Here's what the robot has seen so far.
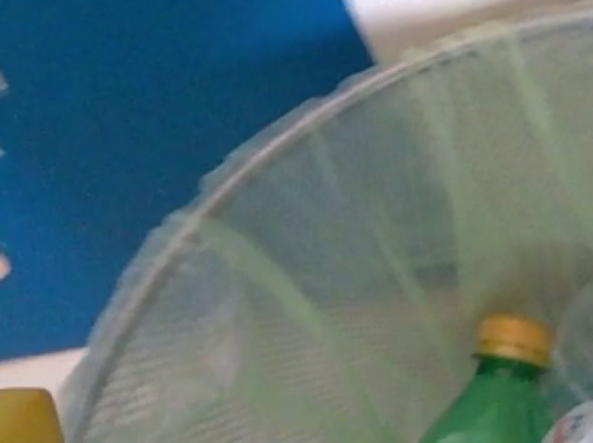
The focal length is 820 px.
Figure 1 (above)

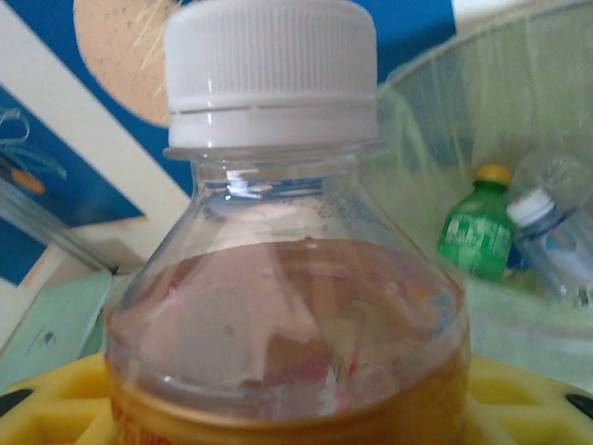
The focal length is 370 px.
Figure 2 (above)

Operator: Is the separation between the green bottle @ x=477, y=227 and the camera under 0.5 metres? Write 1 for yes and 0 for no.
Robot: 1
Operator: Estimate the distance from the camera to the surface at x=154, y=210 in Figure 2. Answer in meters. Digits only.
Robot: 0.640
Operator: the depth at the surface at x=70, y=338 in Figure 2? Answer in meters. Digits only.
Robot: 0.597
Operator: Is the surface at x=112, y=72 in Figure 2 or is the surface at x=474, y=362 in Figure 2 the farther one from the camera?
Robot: surface at x=112, y=72 in Figure 2
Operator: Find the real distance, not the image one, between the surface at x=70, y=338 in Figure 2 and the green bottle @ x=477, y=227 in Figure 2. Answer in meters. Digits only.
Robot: 0.628
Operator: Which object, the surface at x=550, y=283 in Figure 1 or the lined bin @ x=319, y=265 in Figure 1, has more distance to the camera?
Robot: surface at x=550, y=283 in Figure 1
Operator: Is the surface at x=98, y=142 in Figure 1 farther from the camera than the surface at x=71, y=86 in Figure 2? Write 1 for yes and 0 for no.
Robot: 0
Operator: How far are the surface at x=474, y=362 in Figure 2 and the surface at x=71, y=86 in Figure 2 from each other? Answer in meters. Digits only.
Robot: 0.529
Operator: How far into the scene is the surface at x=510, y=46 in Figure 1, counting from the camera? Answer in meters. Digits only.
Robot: 0.245
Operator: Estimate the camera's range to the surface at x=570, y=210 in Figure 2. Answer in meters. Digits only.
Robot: 0.295
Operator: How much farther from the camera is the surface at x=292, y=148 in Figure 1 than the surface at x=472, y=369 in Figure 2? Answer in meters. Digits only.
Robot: 0.188
